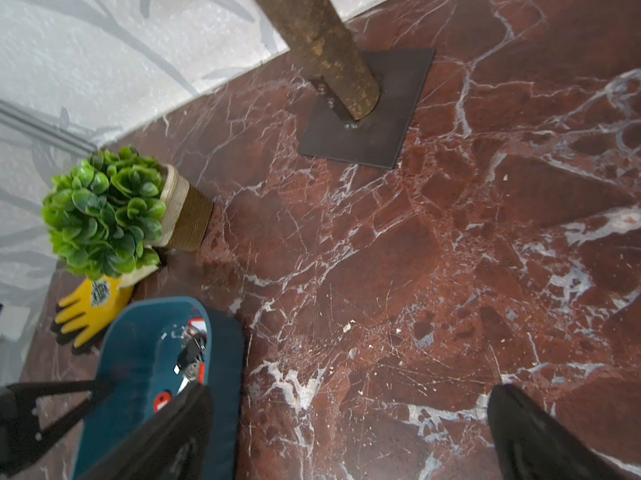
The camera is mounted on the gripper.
Operator: Give the lateral move that would center the gripper on the box at (135, 353).
Robot: left 26.6 cm
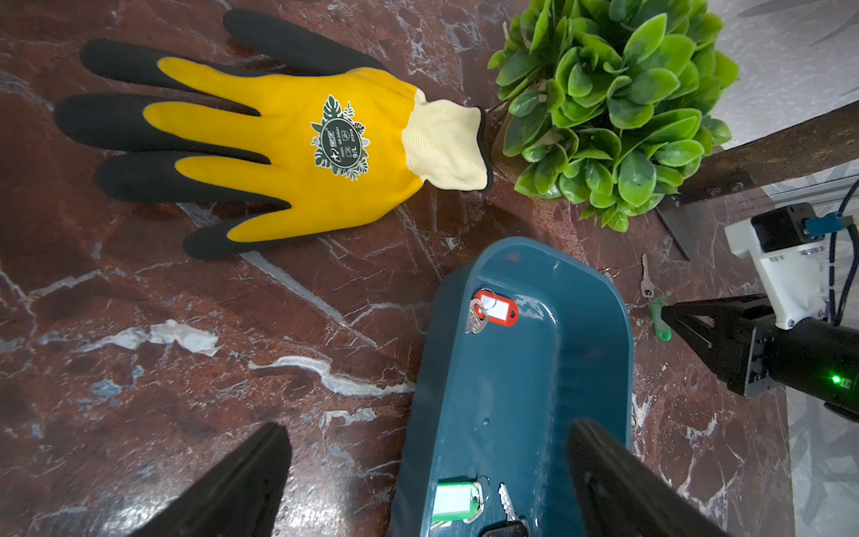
Operator: Give the lateral move that would center the gripper on the glove at (278, 153).
Robot: left 8.6 cm
